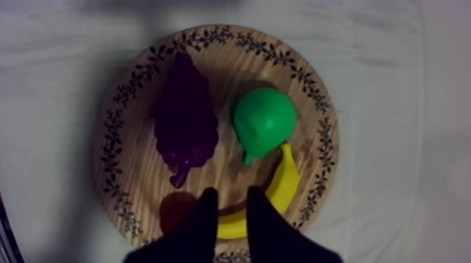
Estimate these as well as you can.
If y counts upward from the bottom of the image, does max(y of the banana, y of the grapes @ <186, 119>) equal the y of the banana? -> no
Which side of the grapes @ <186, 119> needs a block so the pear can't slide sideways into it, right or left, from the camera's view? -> right
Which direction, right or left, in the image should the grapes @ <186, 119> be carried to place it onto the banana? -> right
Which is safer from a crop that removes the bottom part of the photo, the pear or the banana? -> the pear
